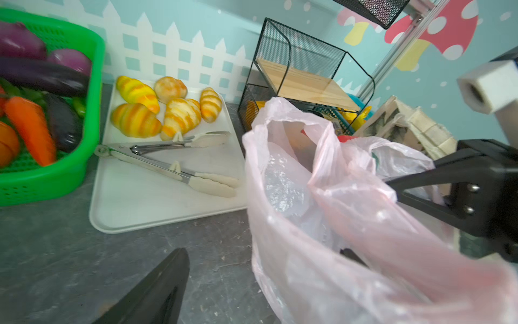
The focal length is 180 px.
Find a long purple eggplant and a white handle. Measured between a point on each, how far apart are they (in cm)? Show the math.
Long purple eggplant: at (69, 80), depth: about 33.2 cm
White handle: at (205, 186), depth: about 34.2 cm
Gap in the image plane: about 30.8 cm
Depth gap = 34.2 - 33.2 = 1.0 cm
Distance = sqrt(gap in the image plane^2 + depth gap^2) = sqrt(30.8^2 + 1.0^2) = 30.8 cm
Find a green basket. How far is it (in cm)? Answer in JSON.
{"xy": [53, 178], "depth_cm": 20.8}
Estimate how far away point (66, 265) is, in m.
0.228
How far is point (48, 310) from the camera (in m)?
0.202
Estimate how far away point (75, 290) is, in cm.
21.8
